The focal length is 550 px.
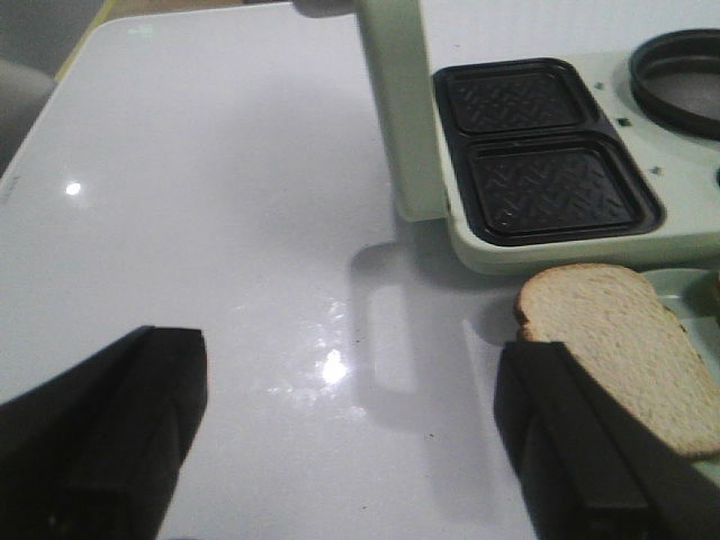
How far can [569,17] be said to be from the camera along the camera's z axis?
736 millimetres

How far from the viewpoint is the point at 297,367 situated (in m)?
0.399

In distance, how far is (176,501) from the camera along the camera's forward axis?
0.342 m

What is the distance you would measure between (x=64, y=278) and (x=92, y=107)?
283 mm

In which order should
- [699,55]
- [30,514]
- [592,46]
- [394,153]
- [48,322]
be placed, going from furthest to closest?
[592,46] > [699,55] > [48,322] > [394,153] > [30,514]

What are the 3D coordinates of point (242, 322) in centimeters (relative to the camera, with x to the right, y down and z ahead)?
(-9.2, 6.0, 43.0)

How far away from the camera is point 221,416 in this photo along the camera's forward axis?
0.378 meters

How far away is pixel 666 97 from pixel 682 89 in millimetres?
21

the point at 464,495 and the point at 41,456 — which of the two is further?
the point at 464,495

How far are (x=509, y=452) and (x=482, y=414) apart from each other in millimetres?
277

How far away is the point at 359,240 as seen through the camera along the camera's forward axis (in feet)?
1.582

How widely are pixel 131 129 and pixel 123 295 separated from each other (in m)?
0.252

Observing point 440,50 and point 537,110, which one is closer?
point 537,110

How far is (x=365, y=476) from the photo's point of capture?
341 mm

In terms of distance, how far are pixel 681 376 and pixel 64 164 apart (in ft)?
1.950

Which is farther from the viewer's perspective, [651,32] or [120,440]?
[651,32]

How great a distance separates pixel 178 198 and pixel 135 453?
0.493 metres

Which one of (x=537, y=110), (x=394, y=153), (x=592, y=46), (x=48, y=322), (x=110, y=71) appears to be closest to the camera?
(x=394, y=153)

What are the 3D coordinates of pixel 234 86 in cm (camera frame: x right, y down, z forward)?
(-15.7, -19.7, 68.6)

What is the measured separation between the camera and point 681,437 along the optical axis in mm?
318

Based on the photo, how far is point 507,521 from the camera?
1.042 feet

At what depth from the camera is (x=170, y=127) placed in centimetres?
62.9

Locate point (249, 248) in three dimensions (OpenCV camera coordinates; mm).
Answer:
(-99, 3, 486)
